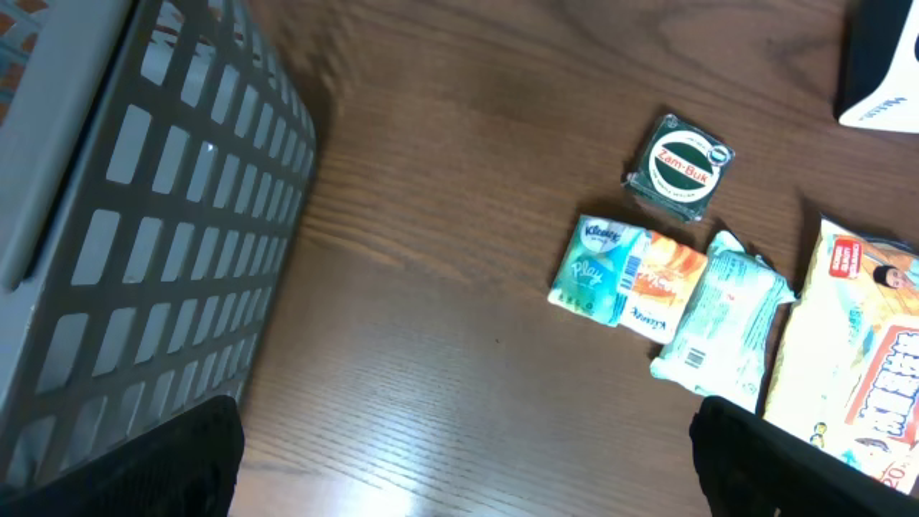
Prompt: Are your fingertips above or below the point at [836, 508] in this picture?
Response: Above

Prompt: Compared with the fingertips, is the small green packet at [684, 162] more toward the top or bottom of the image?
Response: Top

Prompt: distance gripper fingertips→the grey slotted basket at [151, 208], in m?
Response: 0.157 m

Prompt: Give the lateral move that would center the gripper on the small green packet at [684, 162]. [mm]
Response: Right by 172 mm

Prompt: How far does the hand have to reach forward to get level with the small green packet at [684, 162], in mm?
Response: 286 mm

